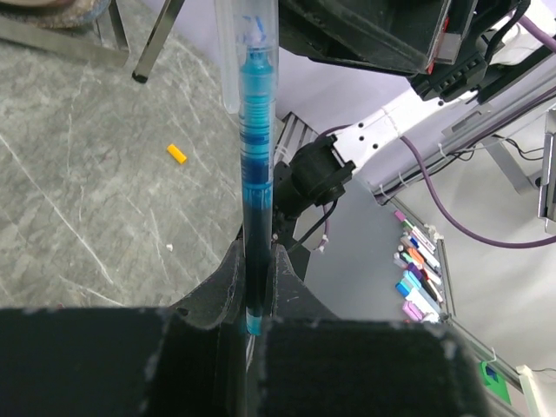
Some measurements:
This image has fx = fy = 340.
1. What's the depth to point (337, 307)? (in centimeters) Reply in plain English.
The depth of point (337, 307) is 55 cm.
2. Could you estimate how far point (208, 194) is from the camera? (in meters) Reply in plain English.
The camera sees point (208, 194) at a depth of 0.50 m.
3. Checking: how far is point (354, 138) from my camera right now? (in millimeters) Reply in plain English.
The z-distance from the camera to point (354, 138) is 467 mm.
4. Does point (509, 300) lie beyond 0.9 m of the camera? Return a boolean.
true
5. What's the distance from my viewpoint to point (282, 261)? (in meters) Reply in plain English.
Measured from the camera, point (282, 261) is 0.12 m away.
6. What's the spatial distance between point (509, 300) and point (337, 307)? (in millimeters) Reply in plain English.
From point (509, 300) to point (337, 307) it is 938 mm.
